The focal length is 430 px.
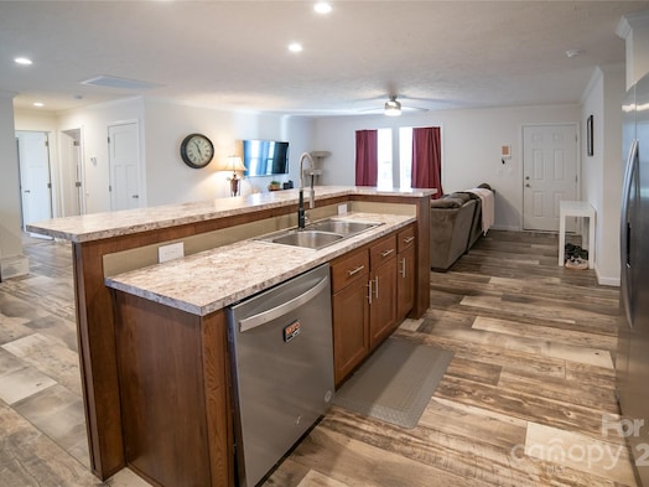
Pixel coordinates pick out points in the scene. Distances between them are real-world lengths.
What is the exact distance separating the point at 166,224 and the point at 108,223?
0.80 ft

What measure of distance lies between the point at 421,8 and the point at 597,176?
11.3 feet

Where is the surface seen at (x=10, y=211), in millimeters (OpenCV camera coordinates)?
(-4098, -420, 5715)

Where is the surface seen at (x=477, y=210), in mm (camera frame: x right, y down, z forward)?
(2283, -497, 6376)

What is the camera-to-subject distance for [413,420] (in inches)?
88.9

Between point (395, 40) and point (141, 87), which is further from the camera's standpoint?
point (141, 87)

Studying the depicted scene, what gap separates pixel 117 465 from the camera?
1.94m

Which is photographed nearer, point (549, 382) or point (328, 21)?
point (549, 382)

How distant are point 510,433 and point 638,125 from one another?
1524mm

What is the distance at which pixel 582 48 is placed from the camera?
12.8ft

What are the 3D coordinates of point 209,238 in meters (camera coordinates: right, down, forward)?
(-0.62, -0.03, 2.34)

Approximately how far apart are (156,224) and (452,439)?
175cm

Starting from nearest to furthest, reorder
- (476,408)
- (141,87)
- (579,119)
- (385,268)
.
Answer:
(476,408), (385,268), (141,87), (579,119)

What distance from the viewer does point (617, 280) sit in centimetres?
446

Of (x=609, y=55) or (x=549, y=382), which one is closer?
(x=549, y=382)

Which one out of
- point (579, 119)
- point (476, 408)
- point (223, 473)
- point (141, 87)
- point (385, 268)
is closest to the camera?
point (223, 473)

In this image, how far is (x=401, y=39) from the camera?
356cm

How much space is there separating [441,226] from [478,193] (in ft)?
6.63

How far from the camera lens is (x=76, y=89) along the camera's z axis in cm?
569

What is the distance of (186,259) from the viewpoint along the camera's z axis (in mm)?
2116

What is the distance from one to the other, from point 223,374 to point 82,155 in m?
7.24

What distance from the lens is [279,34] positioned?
3.40 meters

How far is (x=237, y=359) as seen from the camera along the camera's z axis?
1.61 metres
